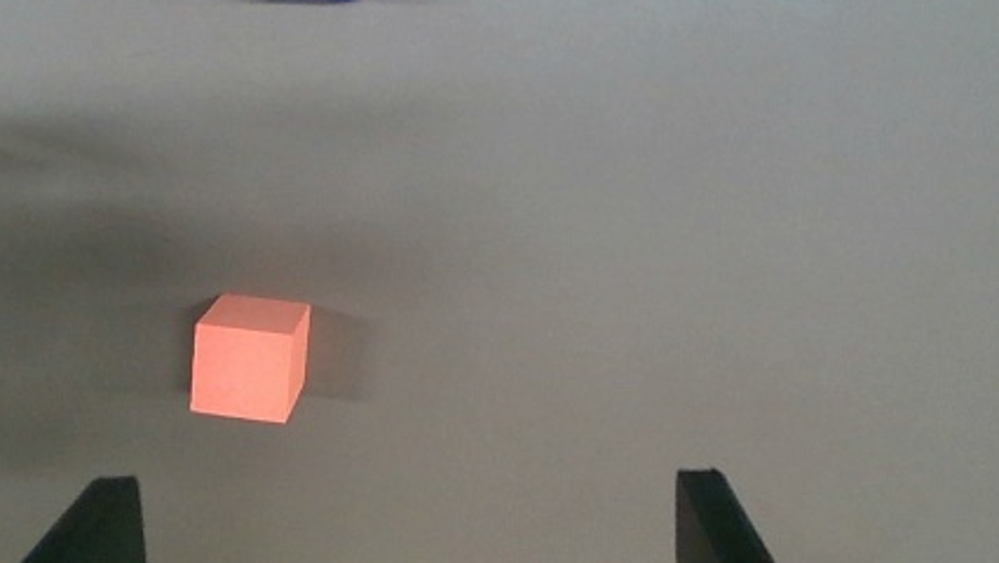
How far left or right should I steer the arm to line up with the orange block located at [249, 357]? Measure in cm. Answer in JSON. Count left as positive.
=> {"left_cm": 12.2}
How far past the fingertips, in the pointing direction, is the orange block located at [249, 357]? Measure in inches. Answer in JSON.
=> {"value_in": 15.4}
